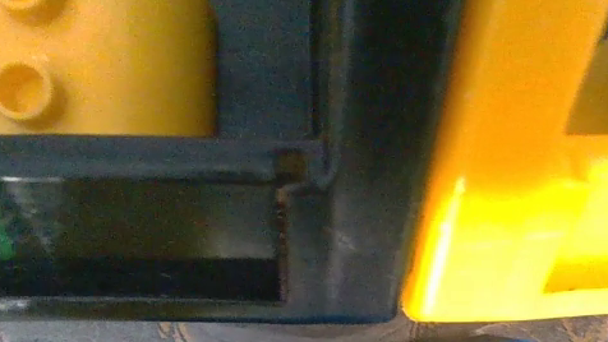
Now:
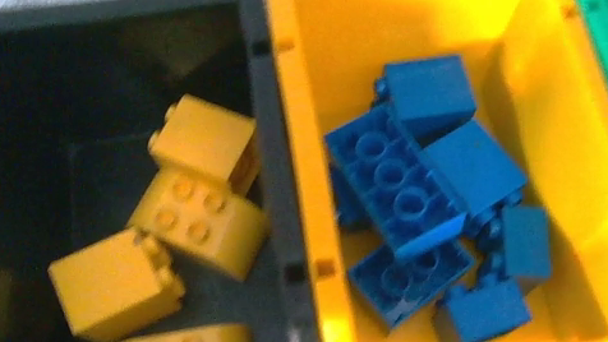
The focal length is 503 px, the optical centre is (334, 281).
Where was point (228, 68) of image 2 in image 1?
out of view
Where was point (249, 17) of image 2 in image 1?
out of view
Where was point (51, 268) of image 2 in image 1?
out of view
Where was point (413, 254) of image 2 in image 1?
out of view
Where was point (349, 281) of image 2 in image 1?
out of view
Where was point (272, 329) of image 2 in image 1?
[267, 25]
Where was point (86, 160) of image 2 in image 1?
out of view
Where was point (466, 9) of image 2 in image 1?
out of view
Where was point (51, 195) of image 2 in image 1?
out of view
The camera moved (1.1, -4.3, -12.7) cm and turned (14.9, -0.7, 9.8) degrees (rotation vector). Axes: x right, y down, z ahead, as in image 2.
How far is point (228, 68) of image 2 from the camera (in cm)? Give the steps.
Match in image 1: out of view, so can't triangulate
Estimated depth ≈ 22.4 cm
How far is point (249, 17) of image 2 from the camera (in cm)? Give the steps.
Match in image 1: out of view, so can't triangulate
Estimated depth ≈ 18.9 cm
